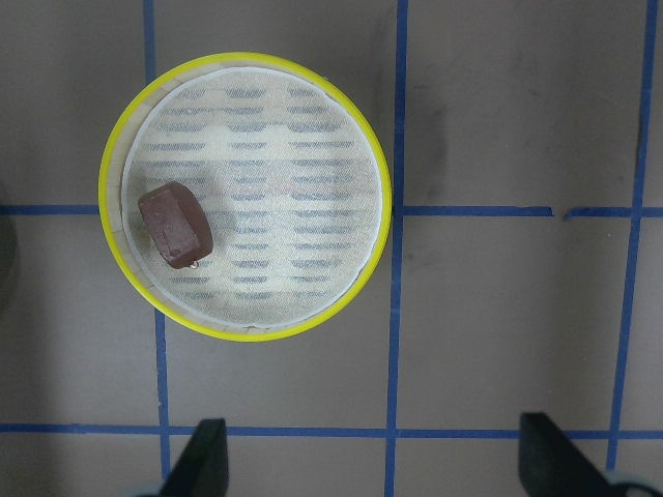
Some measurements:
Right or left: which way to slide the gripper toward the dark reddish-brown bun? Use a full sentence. In this image, the dark reddish-brown bun sits on the gripper's left.
